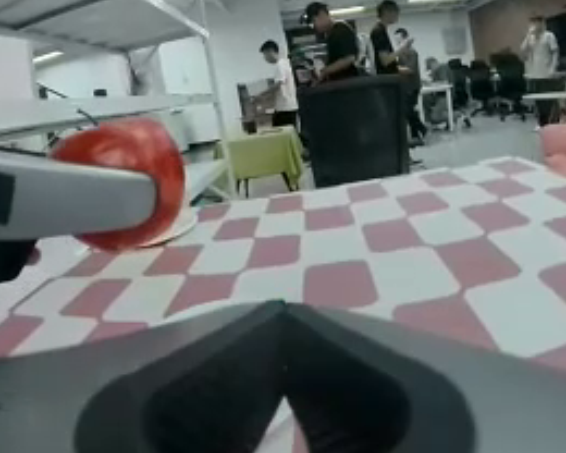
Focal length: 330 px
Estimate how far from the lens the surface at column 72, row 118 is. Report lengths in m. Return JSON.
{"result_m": 0.640}

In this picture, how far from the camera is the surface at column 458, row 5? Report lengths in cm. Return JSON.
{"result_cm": 398.9}

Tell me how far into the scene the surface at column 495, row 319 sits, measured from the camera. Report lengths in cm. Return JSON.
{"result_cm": 22.8}

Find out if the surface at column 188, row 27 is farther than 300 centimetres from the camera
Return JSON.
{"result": false}

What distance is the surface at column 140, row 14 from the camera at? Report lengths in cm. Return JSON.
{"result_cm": 113.3}

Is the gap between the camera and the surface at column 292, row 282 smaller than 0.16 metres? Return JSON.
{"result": false}

